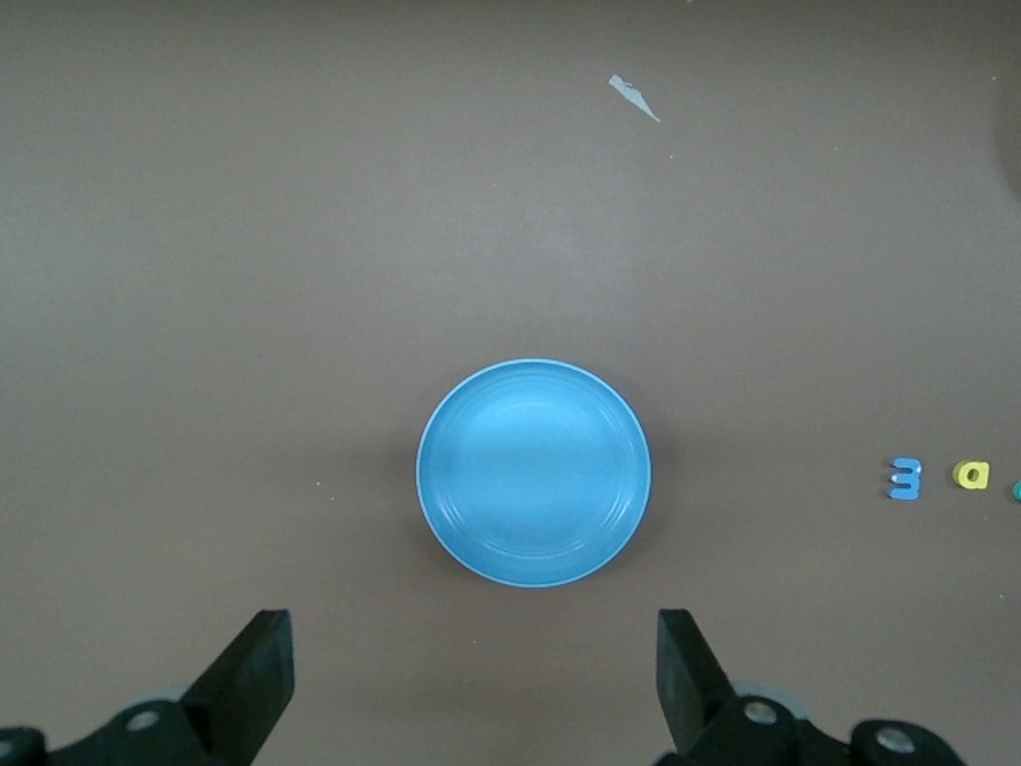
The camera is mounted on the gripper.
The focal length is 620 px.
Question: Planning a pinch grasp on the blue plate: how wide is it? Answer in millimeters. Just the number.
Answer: 197

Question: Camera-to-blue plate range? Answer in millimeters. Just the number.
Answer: 539

